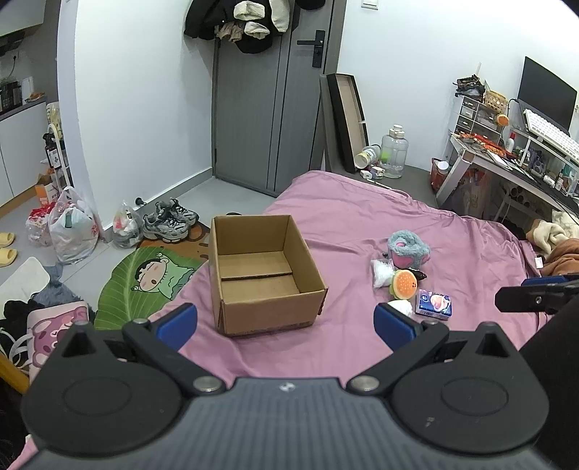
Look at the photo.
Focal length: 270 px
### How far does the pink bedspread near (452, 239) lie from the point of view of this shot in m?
~0.668 m

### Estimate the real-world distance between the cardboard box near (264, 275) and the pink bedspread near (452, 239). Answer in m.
~0.544 m

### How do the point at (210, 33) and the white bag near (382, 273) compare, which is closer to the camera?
The white bag near (382, 273)

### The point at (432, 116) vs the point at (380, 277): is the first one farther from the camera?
Yes

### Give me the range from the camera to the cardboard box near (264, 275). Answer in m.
~0.512 m

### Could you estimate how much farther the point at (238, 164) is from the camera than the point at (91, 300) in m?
~0.830 m

